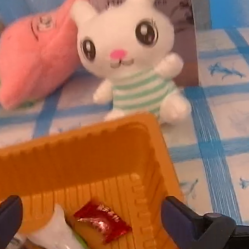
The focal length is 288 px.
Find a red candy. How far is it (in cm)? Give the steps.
Pixel: (101, 220)
Edges: (82, 206), (121, 237)
Apparent span = √((121 − 82)² + (237 − 206)²) = 50 px
Real span ≈ 5.0 cm
Distance from the camera = focal length × real span ÷ apparent span = 288 × 5.0 ÷ 50 = 28.8 cm
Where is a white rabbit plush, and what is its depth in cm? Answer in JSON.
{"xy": [127, 50], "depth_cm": 30.9}
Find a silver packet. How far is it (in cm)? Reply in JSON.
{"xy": [70, 246], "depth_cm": 25.1}
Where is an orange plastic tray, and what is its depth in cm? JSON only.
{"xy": [1, 173], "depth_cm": 31.8}
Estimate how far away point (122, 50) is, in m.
0.310
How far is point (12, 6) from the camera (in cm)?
67.6
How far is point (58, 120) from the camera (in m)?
0.442
